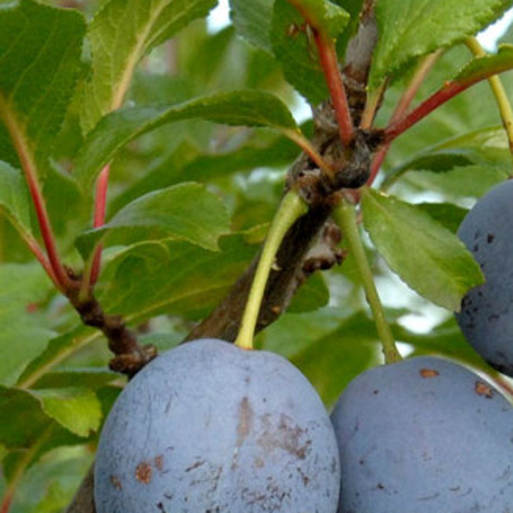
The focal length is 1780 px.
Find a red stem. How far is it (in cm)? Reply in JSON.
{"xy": [99, 220], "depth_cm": 29.3}
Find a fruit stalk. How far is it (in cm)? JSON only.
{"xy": [366, 278], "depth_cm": 26.5}
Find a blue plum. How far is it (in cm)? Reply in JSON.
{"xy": [218, 477], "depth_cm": 23.2}
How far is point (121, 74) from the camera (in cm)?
29.6
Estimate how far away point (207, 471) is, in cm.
23.2
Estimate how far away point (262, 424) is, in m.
0.235
